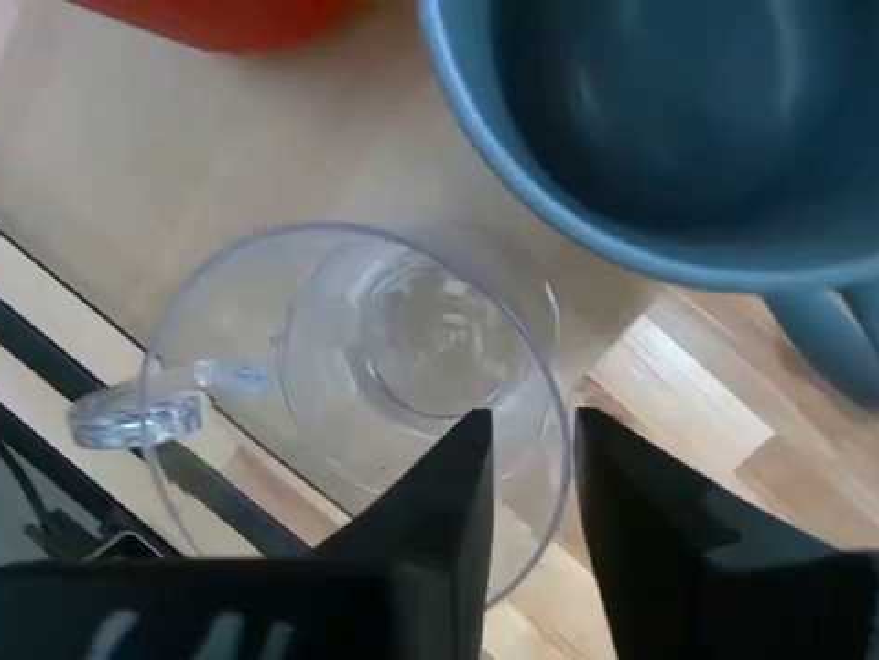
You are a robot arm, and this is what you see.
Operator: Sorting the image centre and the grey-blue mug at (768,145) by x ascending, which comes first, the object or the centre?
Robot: The centre.
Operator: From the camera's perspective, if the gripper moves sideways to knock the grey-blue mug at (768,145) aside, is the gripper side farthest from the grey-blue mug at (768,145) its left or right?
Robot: Left.
